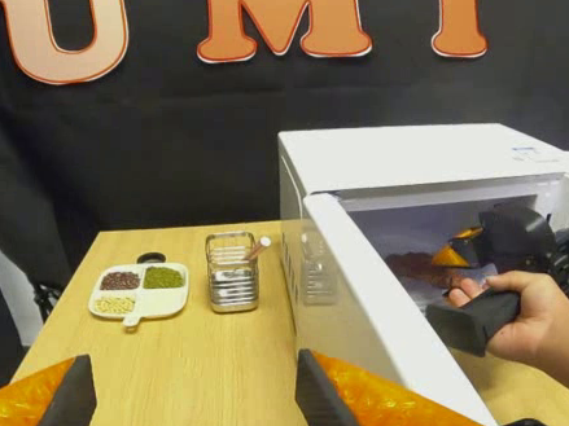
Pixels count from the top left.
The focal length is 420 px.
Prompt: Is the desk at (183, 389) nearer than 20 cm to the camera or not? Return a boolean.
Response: false

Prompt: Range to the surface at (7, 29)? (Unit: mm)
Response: 630 mm

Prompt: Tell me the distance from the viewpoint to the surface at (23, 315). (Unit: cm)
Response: 96.8 cm

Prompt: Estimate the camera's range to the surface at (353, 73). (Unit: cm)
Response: 82.2 cm

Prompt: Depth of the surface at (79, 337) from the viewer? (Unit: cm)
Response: 50.7 cm

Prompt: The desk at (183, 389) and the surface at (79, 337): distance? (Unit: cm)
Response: 18.5 cm

